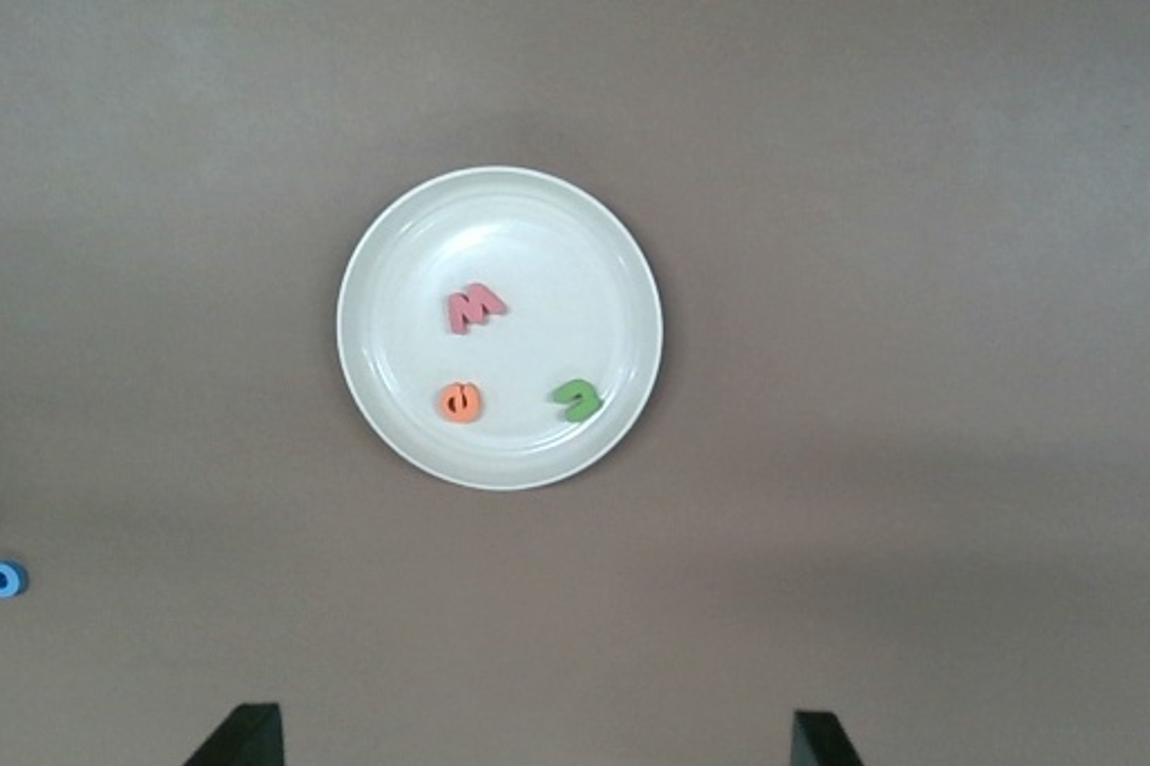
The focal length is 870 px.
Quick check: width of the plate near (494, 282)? Around 19.8 cm
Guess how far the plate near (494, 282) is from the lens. Around 54.1 cm
